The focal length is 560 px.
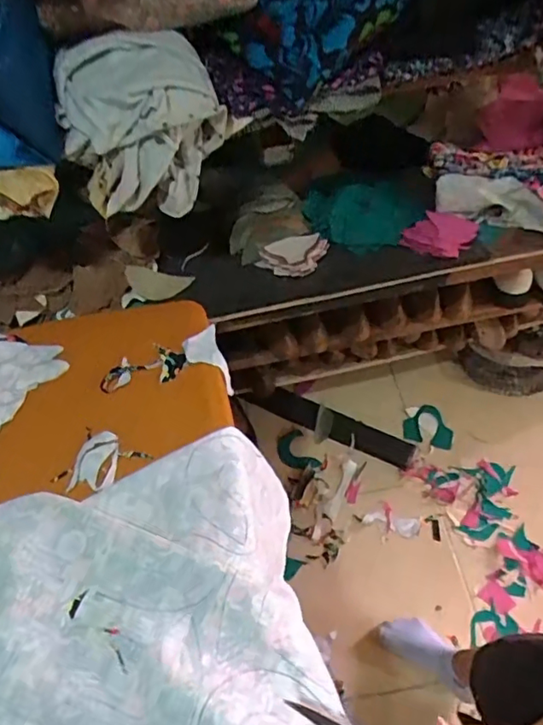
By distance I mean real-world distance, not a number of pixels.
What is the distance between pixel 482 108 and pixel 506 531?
0.893 meters

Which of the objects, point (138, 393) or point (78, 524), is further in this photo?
point (138, 393)

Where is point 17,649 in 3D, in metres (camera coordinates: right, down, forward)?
(-0.218, 0.246, 0.482)

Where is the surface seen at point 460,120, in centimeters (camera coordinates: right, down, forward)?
(36.5, -46.8, 108.5)

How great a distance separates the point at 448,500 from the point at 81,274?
0.940m

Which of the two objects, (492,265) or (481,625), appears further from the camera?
(481,625)

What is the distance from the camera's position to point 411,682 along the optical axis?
1.066 metres

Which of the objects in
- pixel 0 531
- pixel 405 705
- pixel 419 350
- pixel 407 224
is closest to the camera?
pixel 0 531

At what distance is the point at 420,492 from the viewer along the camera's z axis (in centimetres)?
132.0

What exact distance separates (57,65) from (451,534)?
3.777ft

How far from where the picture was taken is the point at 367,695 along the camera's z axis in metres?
1.078

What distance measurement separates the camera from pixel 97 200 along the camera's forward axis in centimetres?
71.9

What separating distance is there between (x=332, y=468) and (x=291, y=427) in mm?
154

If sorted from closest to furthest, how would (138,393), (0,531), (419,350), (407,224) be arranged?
1. (0,531)
2. (138,393)
3. (407,224)
4. (419,350)

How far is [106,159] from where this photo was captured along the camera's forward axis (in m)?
0.699

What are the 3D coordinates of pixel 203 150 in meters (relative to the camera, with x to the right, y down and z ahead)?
(-0.087, -0.270, 0.719)

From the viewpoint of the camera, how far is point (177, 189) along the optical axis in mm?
723

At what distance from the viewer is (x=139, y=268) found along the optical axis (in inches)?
35.78

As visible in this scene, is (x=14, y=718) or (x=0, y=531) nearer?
(x=14, y=718)

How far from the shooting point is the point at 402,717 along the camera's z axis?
104.7 centimetres

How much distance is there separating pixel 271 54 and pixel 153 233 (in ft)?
1.173

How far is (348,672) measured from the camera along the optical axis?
43.45 inches

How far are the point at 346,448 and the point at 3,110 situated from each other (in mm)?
1032
